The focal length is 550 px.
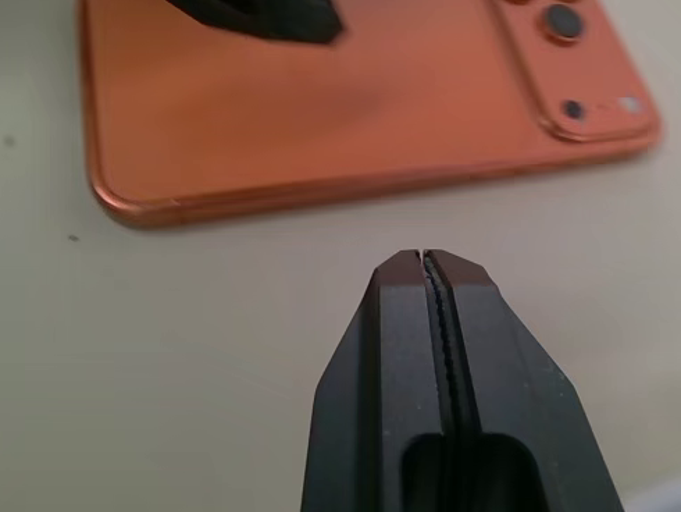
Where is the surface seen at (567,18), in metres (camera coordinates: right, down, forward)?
(0.075, -0.079, 0.173)

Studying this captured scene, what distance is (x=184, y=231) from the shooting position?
13.7 centimetres

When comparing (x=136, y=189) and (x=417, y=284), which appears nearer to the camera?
(x=417, y=284)

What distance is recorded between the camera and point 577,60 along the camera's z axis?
0.558 ft

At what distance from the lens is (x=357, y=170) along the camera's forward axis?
0.468ft

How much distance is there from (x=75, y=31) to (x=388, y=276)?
0.420ft

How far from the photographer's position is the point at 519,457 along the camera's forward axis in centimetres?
5.8

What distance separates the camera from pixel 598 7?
0.182 m

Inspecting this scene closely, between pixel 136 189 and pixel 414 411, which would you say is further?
pixel 136 189

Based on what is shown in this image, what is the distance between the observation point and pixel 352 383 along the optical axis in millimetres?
66

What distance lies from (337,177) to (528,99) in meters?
0.069

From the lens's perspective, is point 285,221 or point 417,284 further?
point 285,221

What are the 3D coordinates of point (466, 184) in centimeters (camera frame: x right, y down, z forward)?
(3.6, -2.1, 15.5)

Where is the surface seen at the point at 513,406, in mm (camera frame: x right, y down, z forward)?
(19, 17, 60)

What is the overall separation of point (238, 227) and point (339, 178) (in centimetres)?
2.8

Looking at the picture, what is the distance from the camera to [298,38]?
0.406ft

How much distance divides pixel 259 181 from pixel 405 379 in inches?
3.32

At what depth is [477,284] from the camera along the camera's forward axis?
7.6cm

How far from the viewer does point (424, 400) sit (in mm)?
61

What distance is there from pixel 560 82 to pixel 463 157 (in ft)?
0.146
